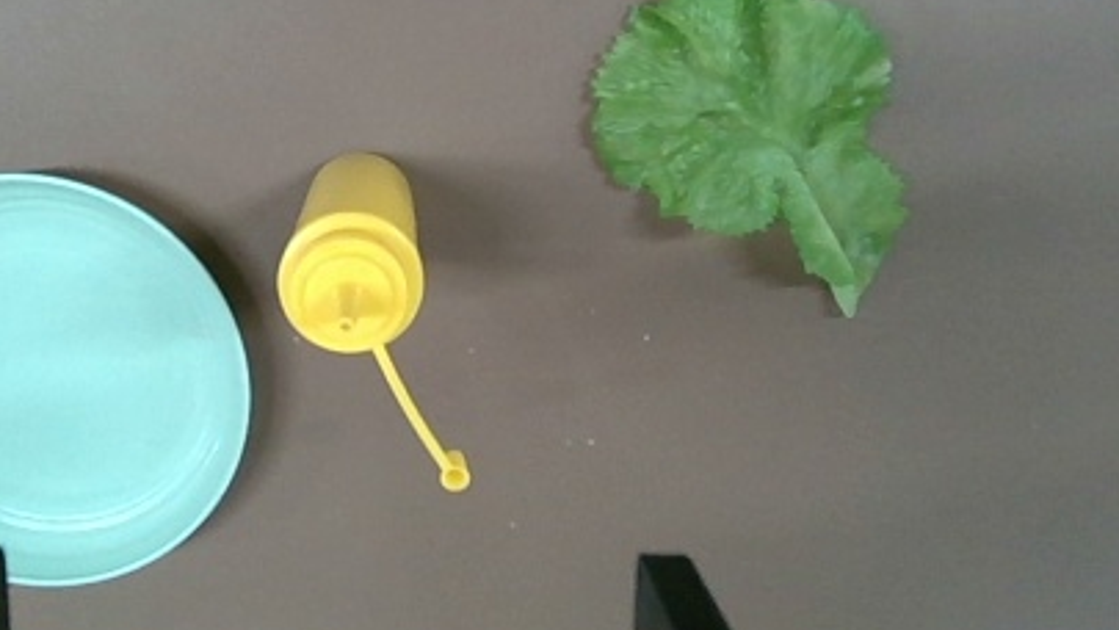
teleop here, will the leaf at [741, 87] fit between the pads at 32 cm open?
yes
